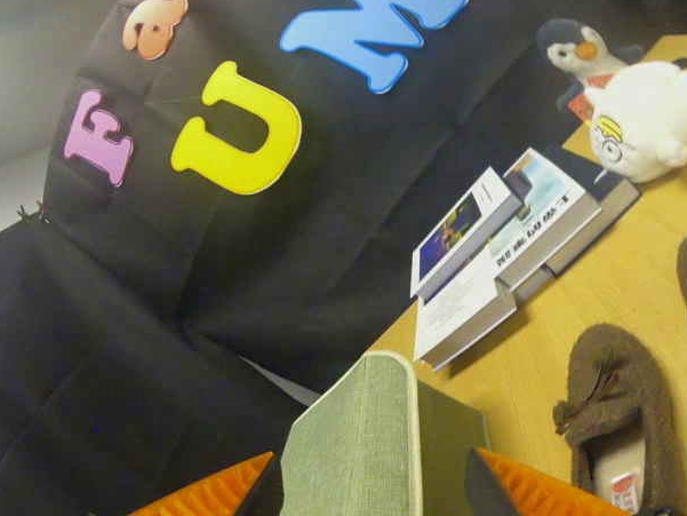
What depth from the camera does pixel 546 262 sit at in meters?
0.437

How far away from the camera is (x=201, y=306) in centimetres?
114.3

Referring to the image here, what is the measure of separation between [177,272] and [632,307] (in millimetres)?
1138

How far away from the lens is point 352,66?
2.415 feet

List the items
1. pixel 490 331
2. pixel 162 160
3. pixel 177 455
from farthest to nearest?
pixel 162 160 → pixel 177 455 → pixel 490 331

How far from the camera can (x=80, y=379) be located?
76.0cm

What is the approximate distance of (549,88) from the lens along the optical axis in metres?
0.651

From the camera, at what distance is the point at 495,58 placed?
651 millimetres

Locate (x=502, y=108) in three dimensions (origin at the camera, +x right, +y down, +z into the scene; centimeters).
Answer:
(33.1, -38.8, 70.9)

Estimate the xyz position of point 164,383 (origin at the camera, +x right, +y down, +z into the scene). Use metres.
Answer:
(-0.511, 0.380, 0.909)

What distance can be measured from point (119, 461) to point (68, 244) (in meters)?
0.848

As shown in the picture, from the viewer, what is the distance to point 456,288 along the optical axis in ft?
1.777

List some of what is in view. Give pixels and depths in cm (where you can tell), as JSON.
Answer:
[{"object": "small penguin plush", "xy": [581, 50]}, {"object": "brown fuzzy slipper", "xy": [615, 417]}, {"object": "white plush toy", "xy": [653, 118], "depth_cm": 28.6}]

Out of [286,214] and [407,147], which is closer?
[407,147]

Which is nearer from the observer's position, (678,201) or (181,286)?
(678,201)

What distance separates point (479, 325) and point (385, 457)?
28.0 centimetres

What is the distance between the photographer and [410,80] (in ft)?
2.390

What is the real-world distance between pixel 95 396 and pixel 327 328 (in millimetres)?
703
